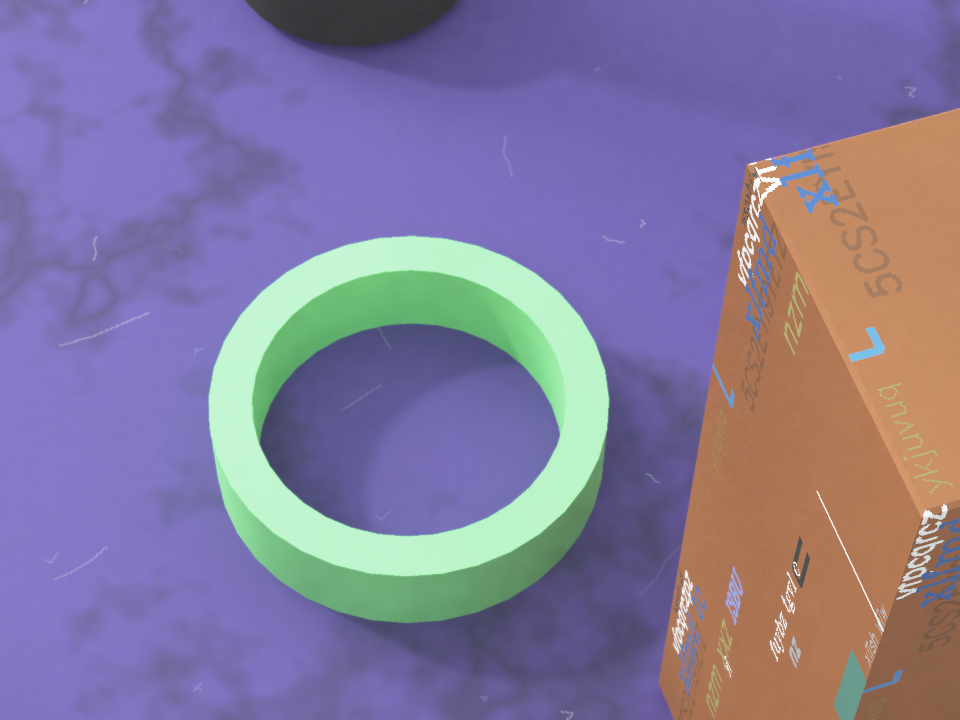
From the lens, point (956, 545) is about 373 millimeters away.
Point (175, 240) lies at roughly 633 millimeters from the camera.
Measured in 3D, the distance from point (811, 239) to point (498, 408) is 226 millimeters.
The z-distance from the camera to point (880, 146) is 398 millimeters.
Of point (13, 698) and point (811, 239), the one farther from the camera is point (13, 698).
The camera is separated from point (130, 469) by 595 millimeters.
